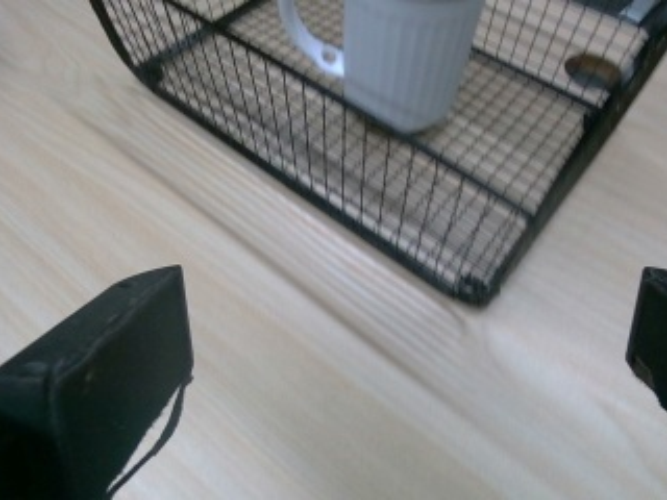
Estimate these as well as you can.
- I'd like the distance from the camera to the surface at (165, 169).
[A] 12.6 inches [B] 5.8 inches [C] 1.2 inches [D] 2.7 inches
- [A]
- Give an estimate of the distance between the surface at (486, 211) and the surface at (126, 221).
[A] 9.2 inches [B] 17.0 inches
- [A]
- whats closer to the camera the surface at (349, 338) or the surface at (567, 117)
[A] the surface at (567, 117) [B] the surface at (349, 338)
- [B]
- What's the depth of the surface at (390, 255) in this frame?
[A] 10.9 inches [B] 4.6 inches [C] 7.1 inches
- [A]
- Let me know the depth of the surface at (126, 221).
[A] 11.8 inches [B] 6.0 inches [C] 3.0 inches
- [A]
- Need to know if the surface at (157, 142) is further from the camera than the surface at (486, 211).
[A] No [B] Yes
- [B]
